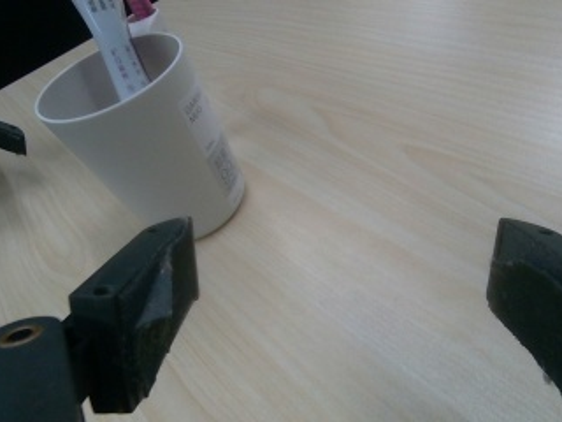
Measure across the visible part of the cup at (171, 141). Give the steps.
Actual span ≈ 11.7 cm
Edges: (86, 56), (238, 208)
Apparent span = sqrt((238 - 86)^2 + (208 - 56)^2) = 215 px
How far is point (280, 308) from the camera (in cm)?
19.2
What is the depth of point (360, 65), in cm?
32.2
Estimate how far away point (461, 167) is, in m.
0.23
